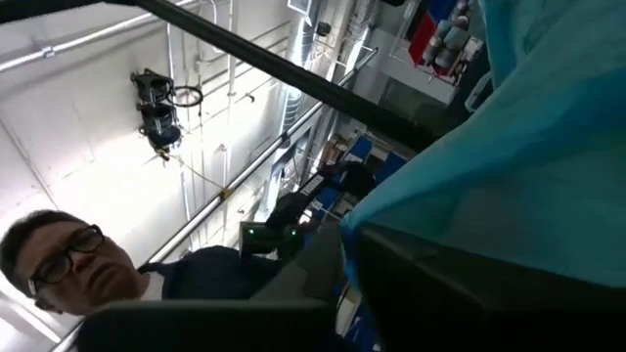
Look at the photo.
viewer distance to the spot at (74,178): 255 centimetres
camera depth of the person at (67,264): 57 centimetres
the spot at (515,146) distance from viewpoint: 9 centimetres
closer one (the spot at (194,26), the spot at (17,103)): the spot at (194,26)
